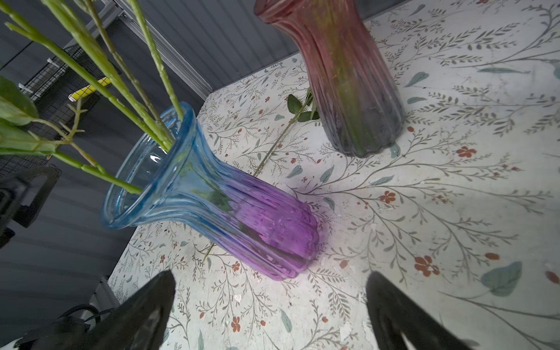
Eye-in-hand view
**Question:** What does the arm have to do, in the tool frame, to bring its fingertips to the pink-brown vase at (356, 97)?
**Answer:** The gripper should go 9.8 cm to the right, 5.7 cm up and 16.3 cm forward.

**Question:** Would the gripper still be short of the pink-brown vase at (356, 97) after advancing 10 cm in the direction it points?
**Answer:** Yes

